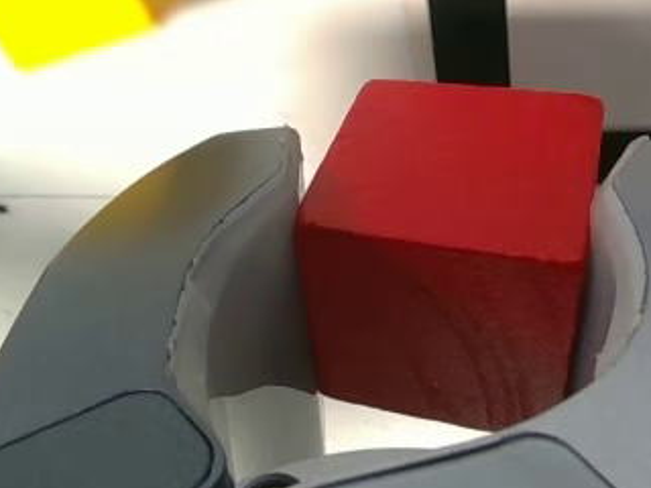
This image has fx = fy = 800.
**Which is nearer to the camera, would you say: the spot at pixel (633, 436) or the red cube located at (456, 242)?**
The closer one is the spot at pixel (633, 436).

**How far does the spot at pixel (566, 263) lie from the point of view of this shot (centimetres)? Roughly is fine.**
The depth is 10 cm.

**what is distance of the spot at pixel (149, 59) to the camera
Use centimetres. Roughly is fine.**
Its depth is about 21 cm.

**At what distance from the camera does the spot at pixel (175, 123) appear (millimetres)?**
It's 227 mm away.

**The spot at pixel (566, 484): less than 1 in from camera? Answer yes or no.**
no

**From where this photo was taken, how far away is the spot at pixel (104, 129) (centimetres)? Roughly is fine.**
Looks like 23 cm.

